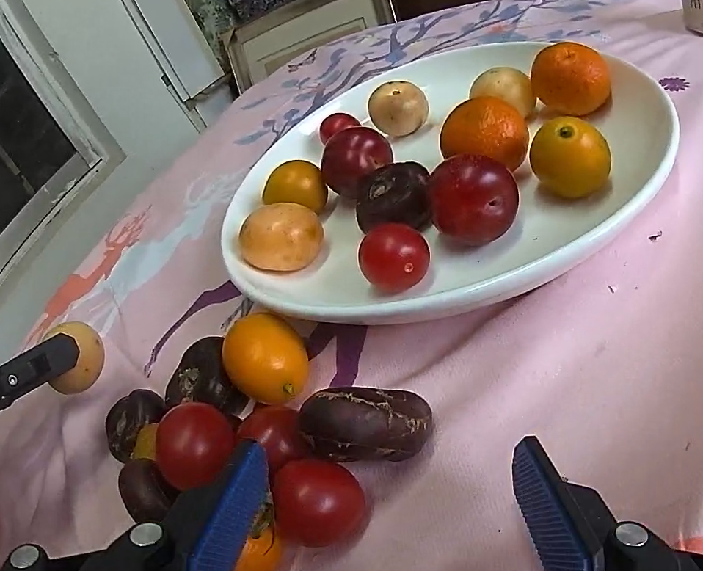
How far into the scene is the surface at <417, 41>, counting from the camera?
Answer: 510 mm.
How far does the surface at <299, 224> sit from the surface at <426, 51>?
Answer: Estimated: 360 mm.
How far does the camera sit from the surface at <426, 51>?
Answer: It's 468 mm away.
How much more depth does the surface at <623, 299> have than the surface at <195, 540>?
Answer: by 73 mm
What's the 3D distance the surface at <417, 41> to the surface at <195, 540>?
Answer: Around 576 mm.
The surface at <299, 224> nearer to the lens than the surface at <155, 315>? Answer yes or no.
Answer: Yes.
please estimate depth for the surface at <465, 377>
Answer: 154 mm, roughly.
